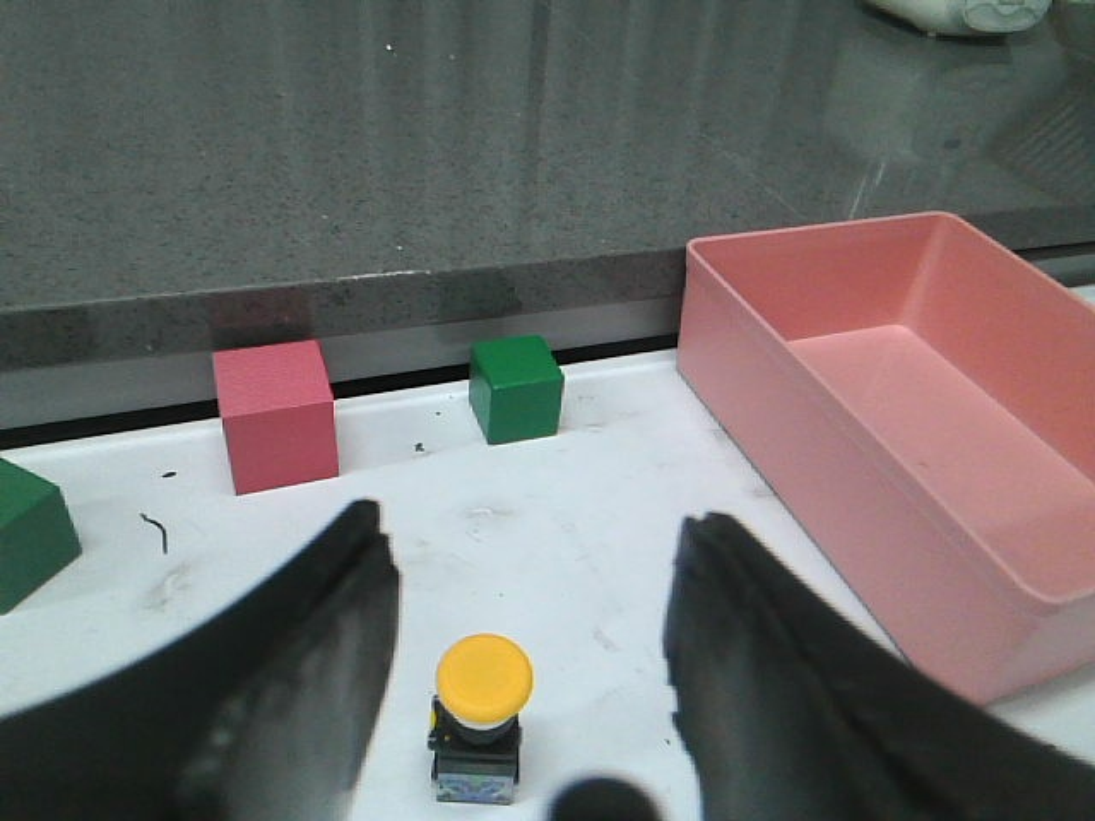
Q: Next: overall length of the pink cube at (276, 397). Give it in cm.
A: around 8.4 centimetres
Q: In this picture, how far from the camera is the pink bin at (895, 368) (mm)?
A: 654 millimetres, roughly.
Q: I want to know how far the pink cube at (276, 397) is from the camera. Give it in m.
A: I'd say 0.467 metres.
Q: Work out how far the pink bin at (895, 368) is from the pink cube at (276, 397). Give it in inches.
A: roughly 18.1 inches
